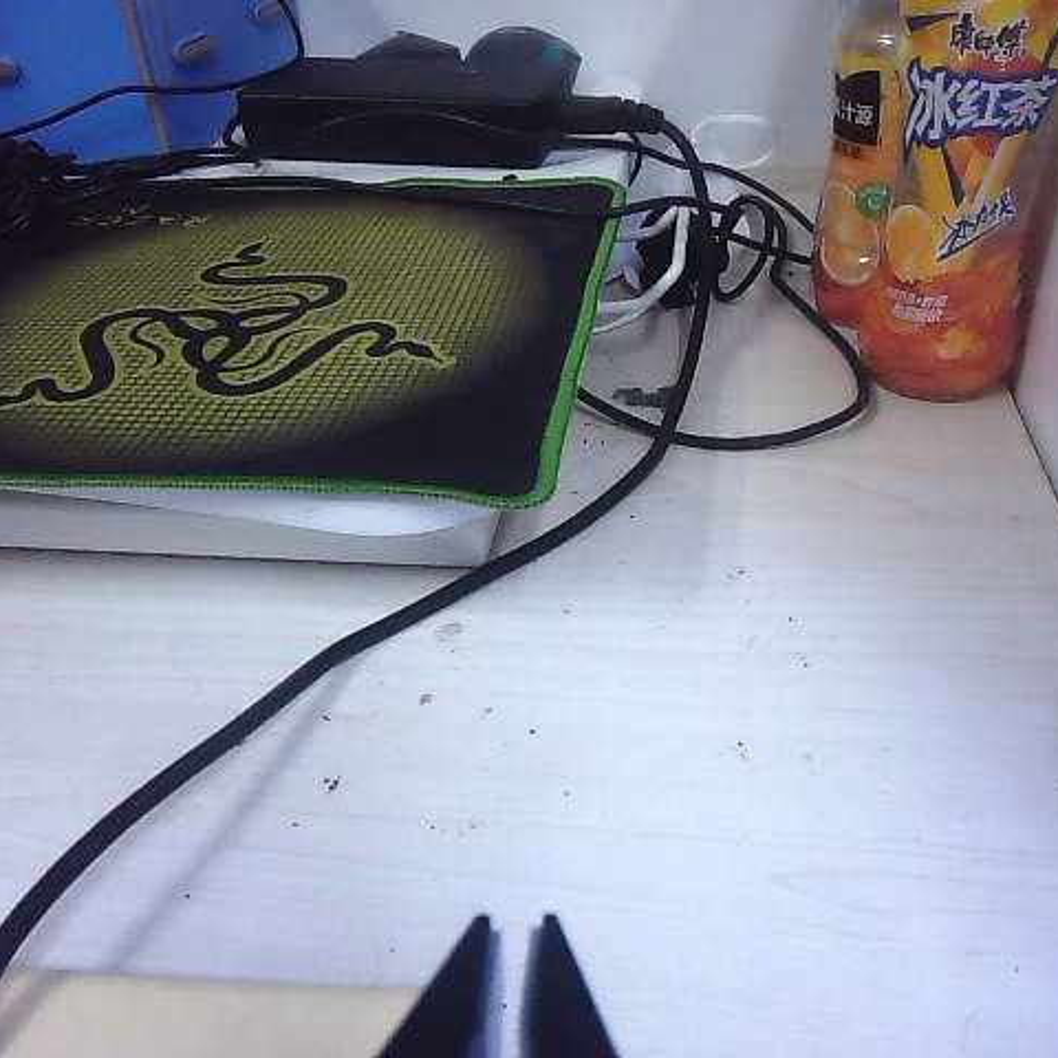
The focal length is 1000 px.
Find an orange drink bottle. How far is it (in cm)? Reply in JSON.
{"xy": [955, 197], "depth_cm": 38.6}
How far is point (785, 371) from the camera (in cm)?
45.9
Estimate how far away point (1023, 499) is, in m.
0.375
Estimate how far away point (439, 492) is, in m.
0.285
